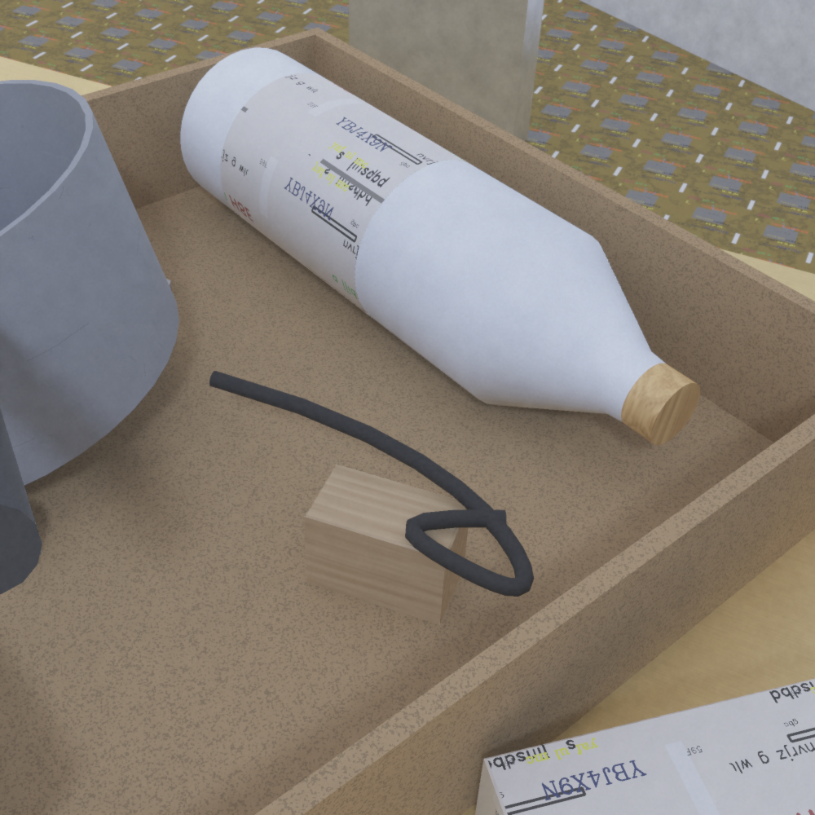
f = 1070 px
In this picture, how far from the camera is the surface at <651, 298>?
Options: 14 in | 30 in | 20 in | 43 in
20 in

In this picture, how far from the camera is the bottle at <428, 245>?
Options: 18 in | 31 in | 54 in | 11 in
18 in

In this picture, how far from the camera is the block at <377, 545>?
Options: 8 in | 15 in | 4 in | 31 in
15 in

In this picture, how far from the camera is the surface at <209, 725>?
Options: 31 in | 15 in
15 in

